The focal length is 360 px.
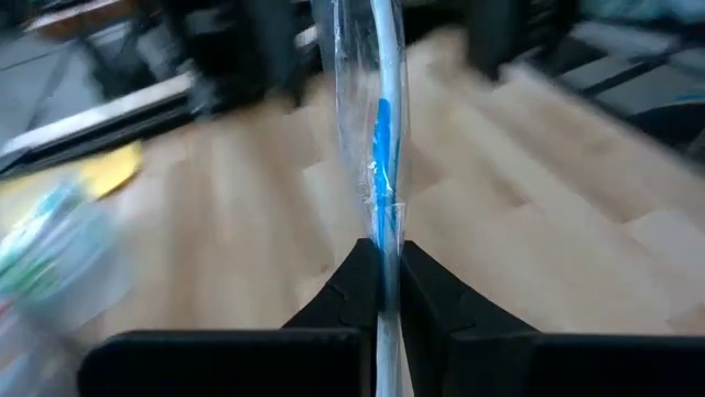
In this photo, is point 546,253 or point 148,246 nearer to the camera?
point 546,253

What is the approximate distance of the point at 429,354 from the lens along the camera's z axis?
6.9 centimetres

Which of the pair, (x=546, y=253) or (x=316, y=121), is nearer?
(x=546, y=253)

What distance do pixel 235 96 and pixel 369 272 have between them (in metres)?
0.537

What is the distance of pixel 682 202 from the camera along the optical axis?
0.299 meters

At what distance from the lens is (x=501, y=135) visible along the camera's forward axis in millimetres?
401

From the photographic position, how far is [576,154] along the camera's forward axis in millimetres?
359

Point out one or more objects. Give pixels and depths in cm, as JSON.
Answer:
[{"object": "toothbrush", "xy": [381, 143], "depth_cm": 11.2}]

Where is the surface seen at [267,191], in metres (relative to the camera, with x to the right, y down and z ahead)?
(-0.101, -0.012, 0.412)

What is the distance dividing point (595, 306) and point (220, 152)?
1.463 ft

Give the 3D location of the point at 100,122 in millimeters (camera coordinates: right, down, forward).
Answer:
(-419, -130, 582)

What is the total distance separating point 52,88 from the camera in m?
3.231

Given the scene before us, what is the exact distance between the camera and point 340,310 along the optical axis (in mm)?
66

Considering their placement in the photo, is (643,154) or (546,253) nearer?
(546,253)

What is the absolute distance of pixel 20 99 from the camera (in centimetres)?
316.8

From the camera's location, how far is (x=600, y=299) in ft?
0.850

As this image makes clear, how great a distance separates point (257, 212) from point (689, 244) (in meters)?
0.385

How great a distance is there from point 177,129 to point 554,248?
52.9cm
